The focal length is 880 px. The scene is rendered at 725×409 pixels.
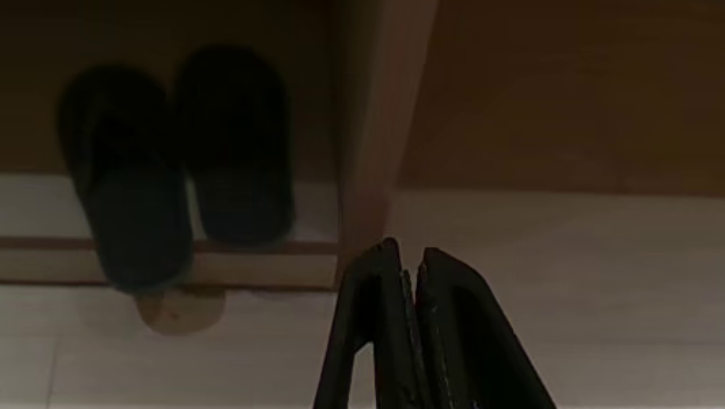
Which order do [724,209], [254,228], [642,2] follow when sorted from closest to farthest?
[254,228] → [724,209] → [642,2]

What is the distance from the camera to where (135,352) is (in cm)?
79.3

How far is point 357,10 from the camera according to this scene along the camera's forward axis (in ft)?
2.383

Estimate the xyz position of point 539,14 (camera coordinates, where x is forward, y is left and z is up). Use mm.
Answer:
(1174, -227, 244)

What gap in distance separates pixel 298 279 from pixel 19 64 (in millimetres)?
356

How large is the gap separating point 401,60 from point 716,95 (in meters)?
0.632

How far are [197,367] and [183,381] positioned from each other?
18mm

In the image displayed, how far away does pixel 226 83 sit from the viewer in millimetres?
858

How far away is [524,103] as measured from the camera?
1070 mm

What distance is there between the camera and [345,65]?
2.639 ft

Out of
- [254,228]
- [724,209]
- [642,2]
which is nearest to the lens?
[254,228]

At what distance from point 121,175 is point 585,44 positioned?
0.641 m

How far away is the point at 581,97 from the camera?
1089 mm

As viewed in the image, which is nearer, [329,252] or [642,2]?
[329,252]

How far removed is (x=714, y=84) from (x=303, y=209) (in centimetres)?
60.7

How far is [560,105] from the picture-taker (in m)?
1.075

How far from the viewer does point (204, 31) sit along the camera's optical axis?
0.954 m

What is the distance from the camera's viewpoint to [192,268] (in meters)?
0.761

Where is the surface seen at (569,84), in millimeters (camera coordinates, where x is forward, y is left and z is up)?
(1101, -251, 144)

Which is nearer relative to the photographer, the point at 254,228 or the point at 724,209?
the point at 254,228

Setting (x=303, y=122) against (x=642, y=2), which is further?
(x=642, y=2)

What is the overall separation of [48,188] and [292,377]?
0.283 m

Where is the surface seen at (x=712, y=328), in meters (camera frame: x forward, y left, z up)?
(0.896, -0.357, -0.127)
